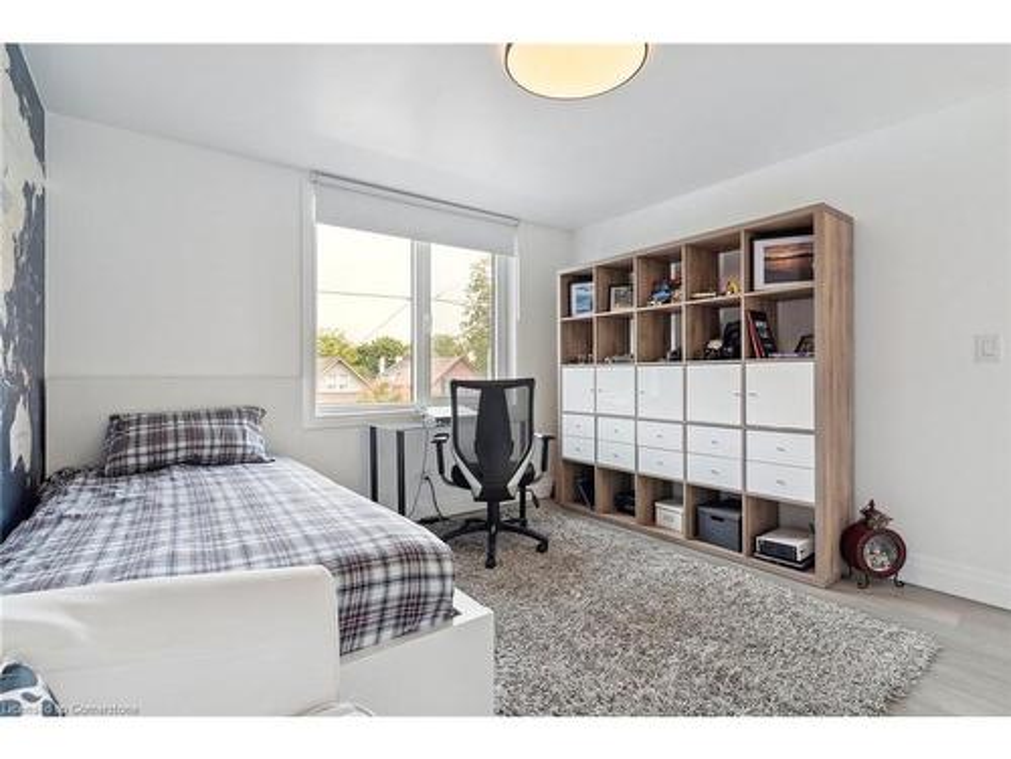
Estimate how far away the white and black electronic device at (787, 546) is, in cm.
270.1
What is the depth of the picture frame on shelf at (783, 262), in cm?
272.7
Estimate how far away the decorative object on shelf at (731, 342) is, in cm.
302.0
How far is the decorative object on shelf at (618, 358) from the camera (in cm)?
364.6
